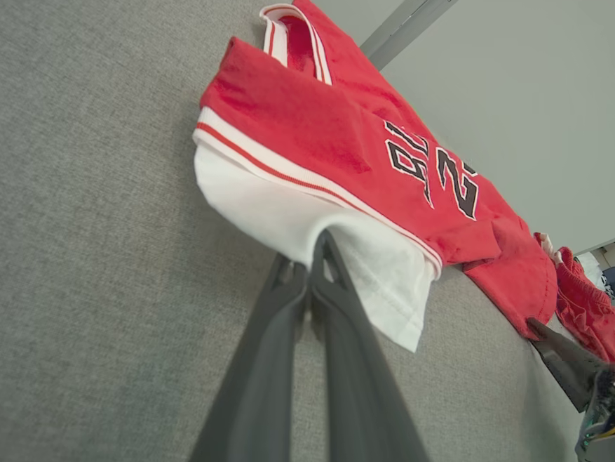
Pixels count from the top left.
For pixel 90,323 versus pixel 411,202, closer to the camera is pixel 90,323.
Of pixel 4,380 and pixel 149,437, the more remote from the camera is pixel 149,437.
Pixel 562,188 is at a depth of 1.001 m.
The estimated depth of pixel 437,43 from the camera is 0.697 m.
The camera sees pixel 584,228 at a depth of 1.137 m.
Between pixel 4,380 and pixel 411,202, the distance is 0.243 m.
